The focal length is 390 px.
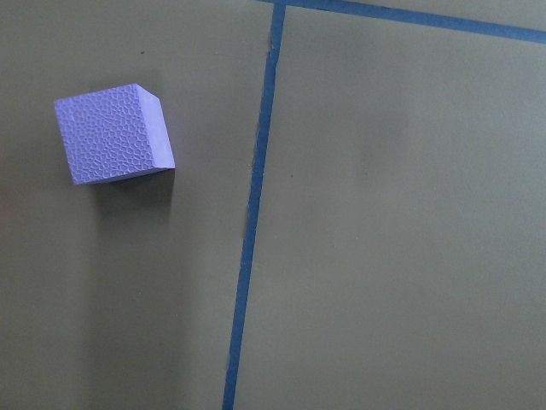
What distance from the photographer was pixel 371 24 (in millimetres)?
334

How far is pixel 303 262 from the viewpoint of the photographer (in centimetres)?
35.0

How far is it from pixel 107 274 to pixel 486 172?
345mm

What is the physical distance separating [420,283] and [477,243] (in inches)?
2.42

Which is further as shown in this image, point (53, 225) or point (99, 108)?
point (53, 225)

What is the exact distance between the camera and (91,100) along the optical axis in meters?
0.276

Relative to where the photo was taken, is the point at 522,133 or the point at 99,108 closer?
the point at 99,108

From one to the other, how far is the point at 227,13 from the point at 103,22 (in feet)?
0.339

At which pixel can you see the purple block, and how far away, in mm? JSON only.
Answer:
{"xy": [112, 136], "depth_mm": 278}

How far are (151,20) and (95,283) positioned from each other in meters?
0.230

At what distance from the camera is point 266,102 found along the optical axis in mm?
337

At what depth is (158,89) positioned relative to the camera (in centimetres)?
33.4

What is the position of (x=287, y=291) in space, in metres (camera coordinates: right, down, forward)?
(0.012, 0.078, 0.351)

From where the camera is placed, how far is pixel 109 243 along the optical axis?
0.344m

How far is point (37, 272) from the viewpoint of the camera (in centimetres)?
34.5

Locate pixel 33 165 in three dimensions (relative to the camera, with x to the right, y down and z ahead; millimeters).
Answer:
(-206, -33, 337)

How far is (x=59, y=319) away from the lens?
0.348 metres
